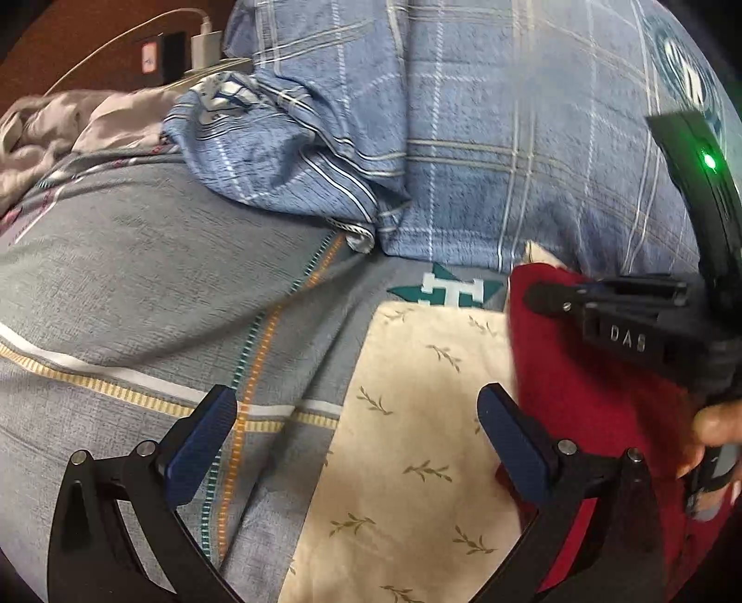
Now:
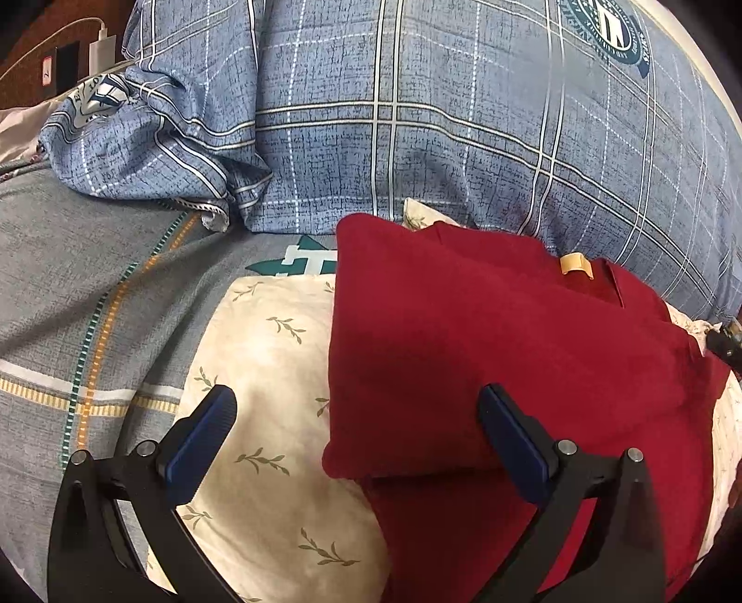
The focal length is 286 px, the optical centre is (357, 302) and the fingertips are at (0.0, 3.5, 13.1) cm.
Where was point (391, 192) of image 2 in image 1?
[517, 235]
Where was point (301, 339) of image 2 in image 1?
[459, 367]
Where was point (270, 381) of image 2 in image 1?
[433, 403]
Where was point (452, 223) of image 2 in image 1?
[564, 269]
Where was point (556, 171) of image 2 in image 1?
[648, 227]
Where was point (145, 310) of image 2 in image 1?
[300, 327]
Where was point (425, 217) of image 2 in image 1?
[545, 260]
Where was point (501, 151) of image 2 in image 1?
[609, 208]
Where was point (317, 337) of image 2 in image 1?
[473, 367]
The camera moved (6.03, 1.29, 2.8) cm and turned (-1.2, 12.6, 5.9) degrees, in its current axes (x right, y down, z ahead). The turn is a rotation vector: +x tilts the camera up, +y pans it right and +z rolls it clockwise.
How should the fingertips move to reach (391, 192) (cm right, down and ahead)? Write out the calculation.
Same point in image 1: (517, 235)
Lens distortion: too large to triangulate
Depth ≈ 22.9 cm
Right of the camera ≈ 2.9 cm
Down from the camera ≈ -9.3 cm
Offset = (right, down, depth) − fingertips = (2.9, -9.3, 22.9) − (0.0, 3.5, 13.1) = (2.9, -12.8, 9.8) cm
Between the fingers? no
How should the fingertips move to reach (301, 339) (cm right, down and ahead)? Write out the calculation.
Same point in image 1: (459, 367)
Lens distortion: too large to triangulate
Depth ≈ 15.4 cm
Right of the camera = (x − centre x) × depth ÷ focal length = (301 − 357) × 15.4 ÷ 286 = -3.0 cm
Down from the camera = (y − centre y) × depth ÷ focal length = (339 − 302) × 15.4 ÷ 286 = 2.0 cm
Offset = (right, down, depth) − fingertips = (-3.0, 2.0, 15.4) − (0.0, 3.5, 13.1) = (-3.0, -1.5, 2.3) cm
Between the fingers? no
